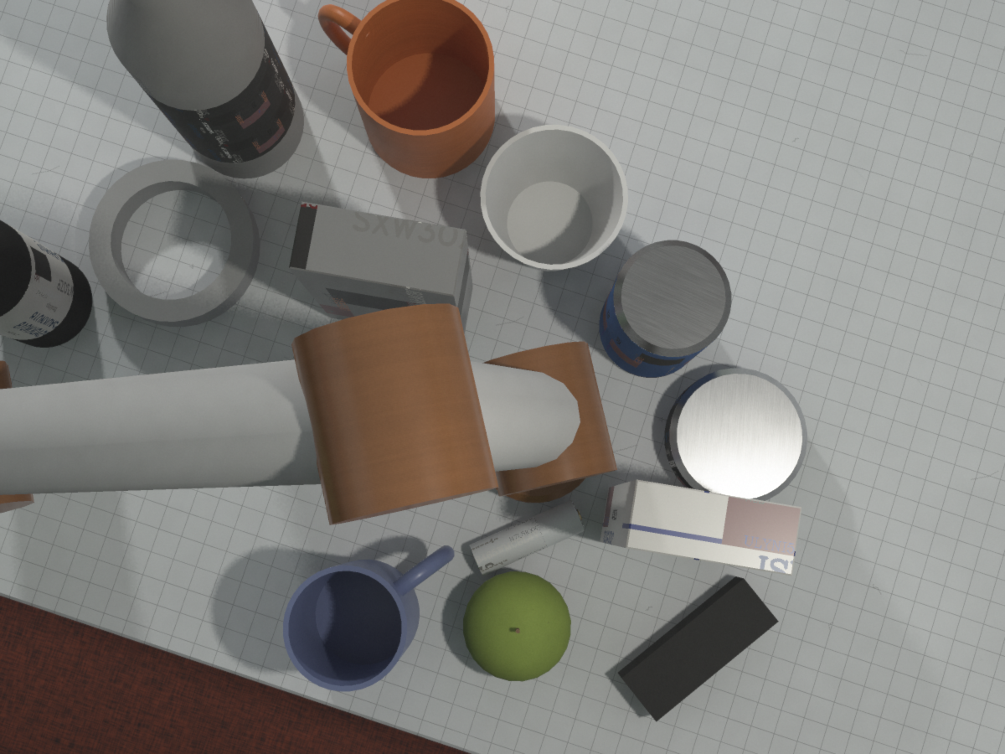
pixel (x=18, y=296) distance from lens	30.0 inches
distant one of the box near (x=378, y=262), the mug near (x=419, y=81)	the mug
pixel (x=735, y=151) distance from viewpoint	35.2 inches
